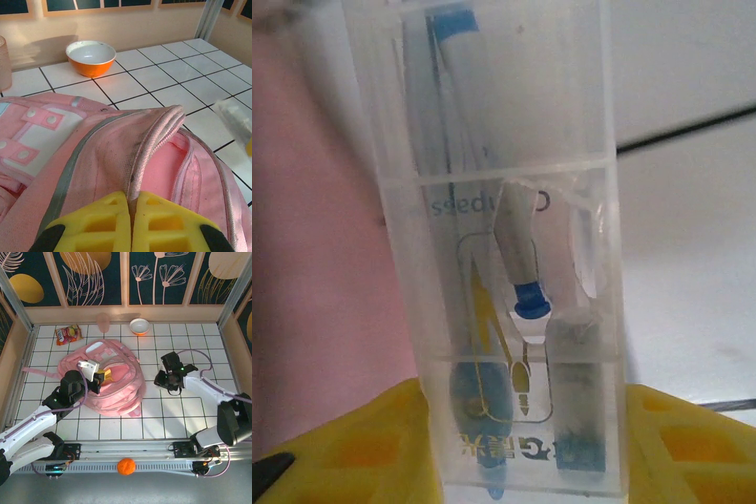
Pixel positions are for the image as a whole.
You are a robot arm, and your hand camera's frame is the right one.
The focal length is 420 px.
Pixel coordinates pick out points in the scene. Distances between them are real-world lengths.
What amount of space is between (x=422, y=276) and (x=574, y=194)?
0.106 feet

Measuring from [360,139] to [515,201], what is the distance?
0.422ft

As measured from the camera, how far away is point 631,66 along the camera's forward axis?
0.460 ft

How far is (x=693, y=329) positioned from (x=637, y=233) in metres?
0.040

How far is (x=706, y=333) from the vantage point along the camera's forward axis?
145mm

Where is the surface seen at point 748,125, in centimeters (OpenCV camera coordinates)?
(7.9, -4.1, 13.1)

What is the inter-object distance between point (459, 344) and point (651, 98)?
0.109 metres

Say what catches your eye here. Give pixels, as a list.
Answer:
- clear plastic case (500, 263)

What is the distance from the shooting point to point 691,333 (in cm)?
14.7

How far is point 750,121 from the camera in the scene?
5.13 inches

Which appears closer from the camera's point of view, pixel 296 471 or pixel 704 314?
pixel 296 471

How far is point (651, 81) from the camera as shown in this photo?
139 millimetres

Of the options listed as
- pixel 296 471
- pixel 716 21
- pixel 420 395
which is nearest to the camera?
pixel 296 471

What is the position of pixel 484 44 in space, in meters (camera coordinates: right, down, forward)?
(-0.003, -0.035, 0.071)

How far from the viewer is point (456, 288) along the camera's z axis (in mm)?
78

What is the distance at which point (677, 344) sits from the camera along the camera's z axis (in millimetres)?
149

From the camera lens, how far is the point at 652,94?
13.9 cm

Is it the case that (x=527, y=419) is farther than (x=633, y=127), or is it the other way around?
(x=633, y=127)
